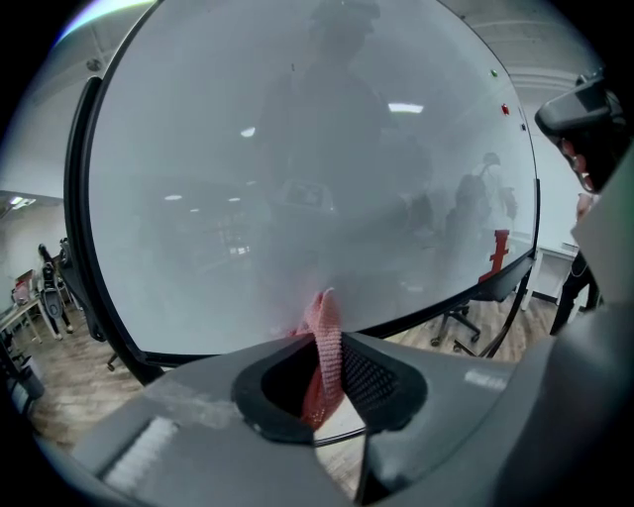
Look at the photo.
more distant: the surface at [408, 212] or the pink cloth seen at [322, 357]: surface at [408, 212]
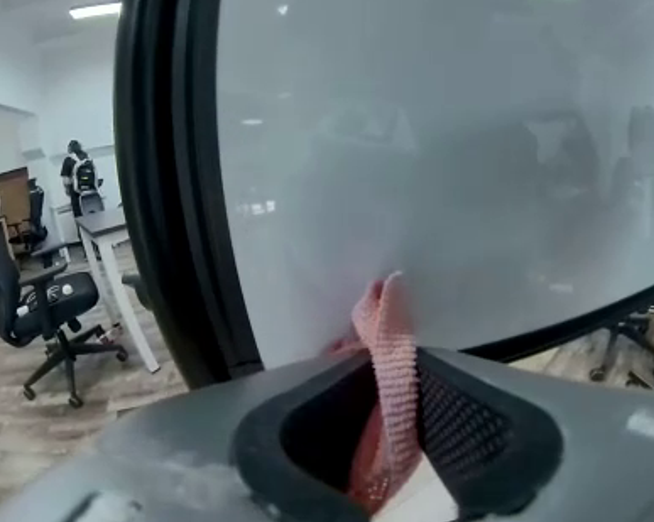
more distant: the cloth seen at [387, 364] or the surface at [220, 340]: surface at [220, 340]
